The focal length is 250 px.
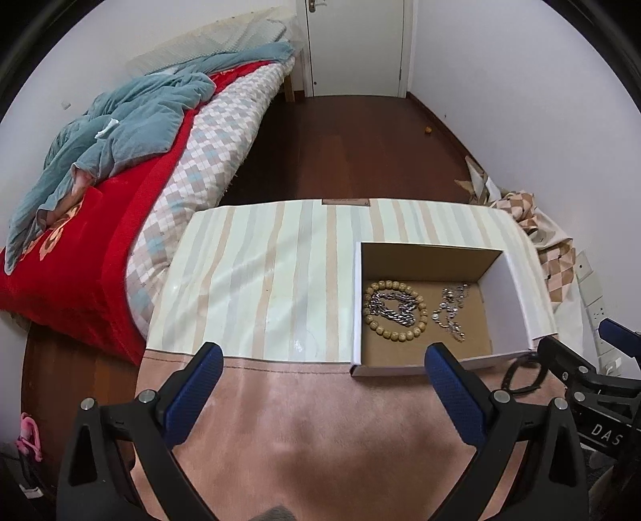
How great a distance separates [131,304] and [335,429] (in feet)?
1.04

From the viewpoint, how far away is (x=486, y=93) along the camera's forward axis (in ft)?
2.52

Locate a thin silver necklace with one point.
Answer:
(450, 308)

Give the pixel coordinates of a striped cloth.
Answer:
[261, 273]

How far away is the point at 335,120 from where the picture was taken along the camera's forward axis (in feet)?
4.78

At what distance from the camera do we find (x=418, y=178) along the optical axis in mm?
1086

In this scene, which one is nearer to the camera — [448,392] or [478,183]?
[448,392]

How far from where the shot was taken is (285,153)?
1.23 metres

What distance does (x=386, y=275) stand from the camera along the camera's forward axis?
276mm

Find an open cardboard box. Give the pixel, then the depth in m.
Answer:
[498,304], 0.227 m

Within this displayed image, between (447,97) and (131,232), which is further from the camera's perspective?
(447,97)

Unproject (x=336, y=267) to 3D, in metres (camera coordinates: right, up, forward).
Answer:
(0.017, 0.006, 0.300)

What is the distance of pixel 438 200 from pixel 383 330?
969 millimetres

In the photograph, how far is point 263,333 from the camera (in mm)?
259

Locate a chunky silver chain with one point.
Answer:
[390, 306]

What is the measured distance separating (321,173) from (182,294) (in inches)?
38.64

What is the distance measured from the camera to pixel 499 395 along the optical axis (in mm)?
61

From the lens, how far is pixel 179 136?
46.1 centimetres

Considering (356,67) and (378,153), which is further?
(356,67)

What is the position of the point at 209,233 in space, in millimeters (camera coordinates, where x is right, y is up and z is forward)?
(-172, 59, 344)

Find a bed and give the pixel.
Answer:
(119, 168)

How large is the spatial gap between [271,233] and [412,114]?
184.0 centimetres

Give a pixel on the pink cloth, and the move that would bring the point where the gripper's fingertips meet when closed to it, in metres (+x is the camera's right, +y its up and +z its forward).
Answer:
(320, 420), offset (-0.002, -0.110, 0.078)
